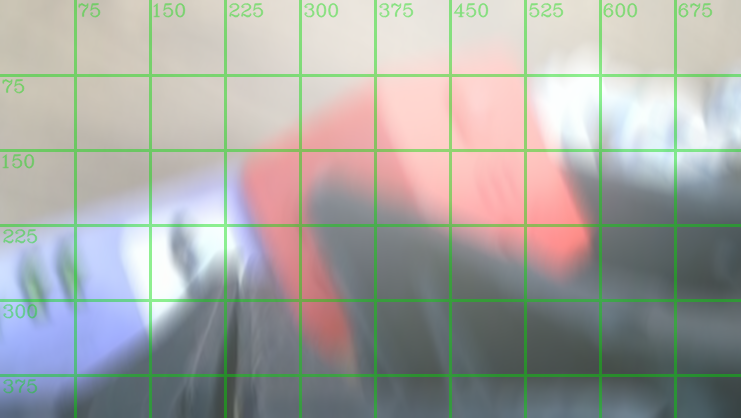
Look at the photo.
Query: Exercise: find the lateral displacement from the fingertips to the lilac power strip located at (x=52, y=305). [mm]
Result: left: 47 mm
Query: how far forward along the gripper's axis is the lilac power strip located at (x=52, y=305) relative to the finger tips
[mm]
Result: 7 mm
